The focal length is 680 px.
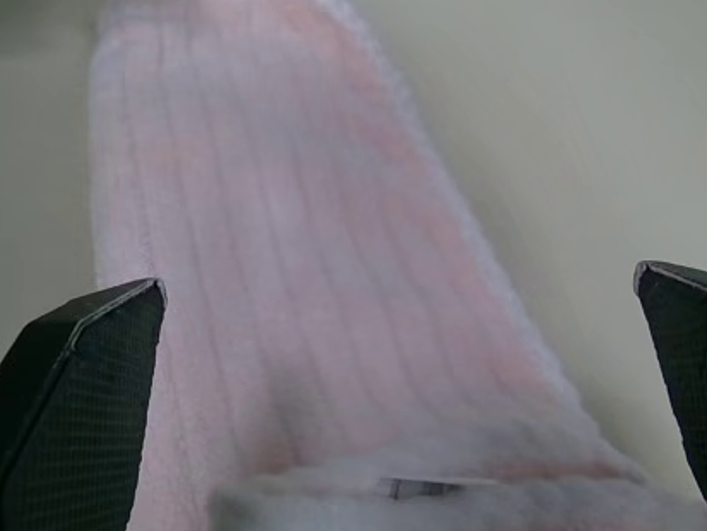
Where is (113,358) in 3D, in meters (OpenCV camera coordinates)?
(-0.029, 0.011, 0.081)

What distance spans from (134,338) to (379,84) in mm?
187

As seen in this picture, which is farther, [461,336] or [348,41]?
[348,41]

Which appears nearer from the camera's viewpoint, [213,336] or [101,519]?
[101,519]

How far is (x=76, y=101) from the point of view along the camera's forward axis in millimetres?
210

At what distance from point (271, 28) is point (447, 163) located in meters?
0.090

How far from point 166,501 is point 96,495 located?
0.063 meters

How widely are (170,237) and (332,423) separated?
6.9 cm

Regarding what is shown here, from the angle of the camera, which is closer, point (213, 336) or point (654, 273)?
point (654, 273)

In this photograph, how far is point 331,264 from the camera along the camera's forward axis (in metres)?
0.190

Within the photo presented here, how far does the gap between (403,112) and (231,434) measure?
14.4 cm

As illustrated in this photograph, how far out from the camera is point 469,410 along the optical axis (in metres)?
0.162

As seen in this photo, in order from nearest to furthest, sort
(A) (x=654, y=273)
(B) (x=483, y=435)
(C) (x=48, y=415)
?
(C) (x=48, y=415) < (A) (x=654, y=273) < (B) (x=483, y=435)

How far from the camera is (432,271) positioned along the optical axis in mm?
196

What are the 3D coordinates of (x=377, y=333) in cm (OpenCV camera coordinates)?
(0.6, 1.8, 17.7)

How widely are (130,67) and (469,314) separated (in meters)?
0.140

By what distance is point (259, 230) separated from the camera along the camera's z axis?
192 mm

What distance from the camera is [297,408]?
15.6 cm

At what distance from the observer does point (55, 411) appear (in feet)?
0.211

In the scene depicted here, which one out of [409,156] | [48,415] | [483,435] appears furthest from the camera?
[409,156]

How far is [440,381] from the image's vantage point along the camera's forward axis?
0.553 ft

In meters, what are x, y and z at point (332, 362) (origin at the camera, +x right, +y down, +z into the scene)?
(-0.005, 0.024, 0.168)

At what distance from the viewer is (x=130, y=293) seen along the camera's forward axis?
0.090 meters
